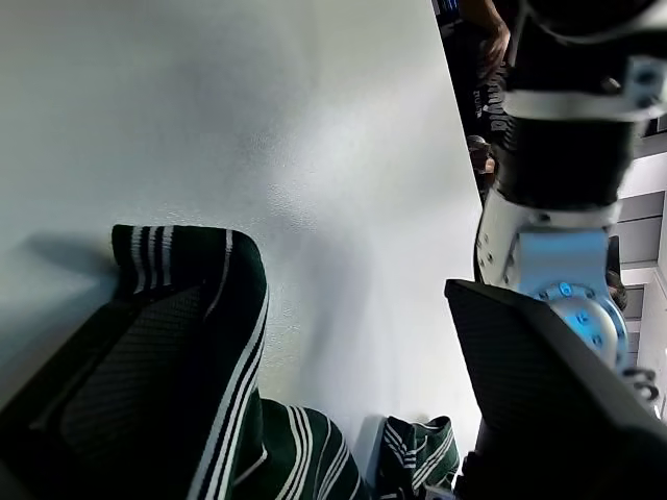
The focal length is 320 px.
depth separation the surface at 60,278 to the surface at 610,305: 3.2 inches
depth separation the surface at 133,340 to the surface at 554,266: 4.4 inches
depth separation the surface at 195,199 to the surface at 309,183: 2.5 inches
